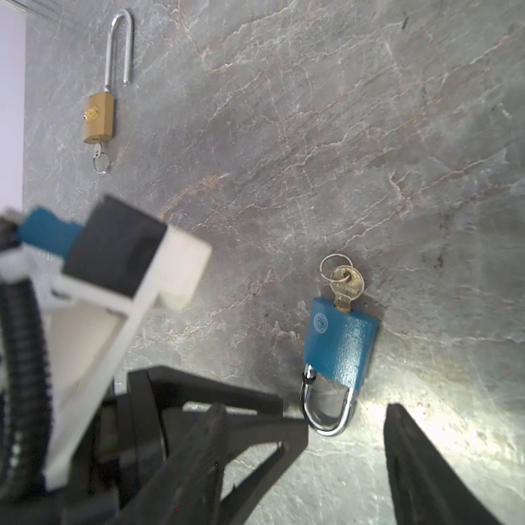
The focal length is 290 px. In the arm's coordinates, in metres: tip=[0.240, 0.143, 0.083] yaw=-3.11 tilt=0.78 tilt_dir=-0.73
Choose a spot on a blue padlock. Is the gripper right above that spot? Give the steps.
Blue padlock: pixel (339, 348)
Going straight down, the gripper lands at: (383, 360)
Gap right in the image ≈ -0.018 m
Gap up in the image ≈ 0.007 m
Image right, in the arm's axes = (cos(yaw), sin(yaw)) = (cos(-3.11), sin(-3.11)) = (-1.000, -0.032)
Image up, in the arm's axes = (-sin(yaw), cos(yaw)) = (0.032, -1.000)
Move = gap right × image right + gap up × image up = -0.018 × (-1.000, -0.032) + 0.007 × (0.032, -1.000) = (0.018, -0.006) m
Target = tip + move = (0.240, 0.143) + (0.018, -0.006) = (0.258, 0.137) m
Distance to move = √(0.018² + (-0.006)²) = 0.019 m
Lined up (within 0.02 m)? 0.019 < 0.02, so yes
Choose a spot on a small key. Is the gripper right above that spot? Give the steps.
Small key: pixel (99, 154)
Going straight down, the gripper lands at: (383, 360)
Gap right in the image ≈ -0.342 m
Gap up in the image ≈ 0.171 m
Image right, in the arm's axes = (cos(yaw), sin(yaw)) = (cos(-3.11), sin(-3.11)) = (-1.000, -0.032)
Image up, in the arm's axes = (-sin(yaw), cos(yaw)) = (0.032, -1.000)
Move = gap right × image right + gap up × image up = -0.342 × (-1.000, -0.032) + 0.171 × (0.032, -1.000) = (0.347, -0.160) m
Target = tip + move = (0.240, 0.143) + (0.347, -0.160) = (0.587, -0.017) m
Distance to move = √(0.347² + (-0.160)²) = 0.382 m
Lined up (within 0.02 m)? 0.382 ≥ 0.02, so no
